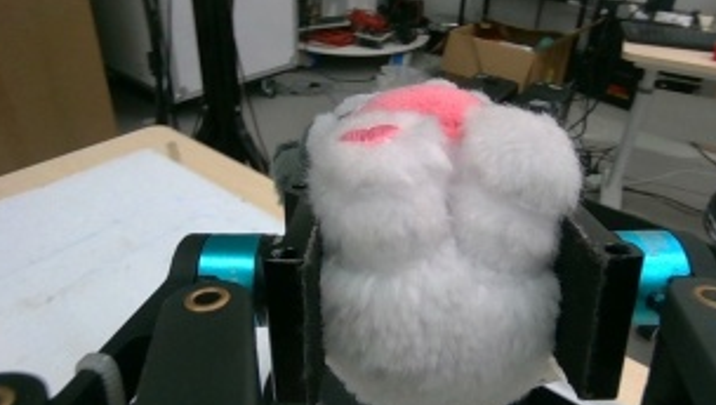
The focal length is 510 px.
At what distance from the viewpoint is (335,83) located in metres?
2.739

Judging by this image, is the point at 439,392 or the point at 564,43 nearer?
the point at 439,392

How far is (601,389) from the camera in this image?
8.0 cm

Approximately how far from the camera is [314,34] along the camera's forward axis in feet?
9.477

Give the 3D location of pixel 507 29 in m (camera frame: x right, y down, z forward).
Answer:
(0.786, -0.909, 2.637)

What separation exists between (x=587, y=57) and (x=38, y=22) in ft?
7.771

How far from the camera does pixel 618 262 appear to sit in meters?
0.073

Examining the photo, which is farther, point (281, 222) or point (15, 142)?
point (15, 142)

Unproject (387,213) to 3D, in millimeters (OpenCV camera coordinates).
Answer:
(5, 2, 79)

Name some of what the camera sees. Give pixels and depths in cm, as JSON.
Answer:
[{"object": "white-and-pink plush toy", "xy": [441, 241], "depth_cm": 8.1}]

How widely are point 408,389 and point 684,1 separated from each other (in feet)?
9.277

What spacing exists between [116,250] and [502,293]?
496 mm

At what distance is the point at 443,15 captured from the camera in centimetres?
334.1

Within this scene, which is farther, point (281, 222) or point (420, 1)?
point (420, 1)

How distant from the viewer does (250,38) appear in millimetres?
2402

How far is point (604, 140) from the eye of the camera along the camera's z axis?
2244 millimetres

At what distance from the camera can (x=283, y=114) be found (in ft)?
7.850

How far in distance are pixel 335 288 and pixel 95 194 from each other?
581mm
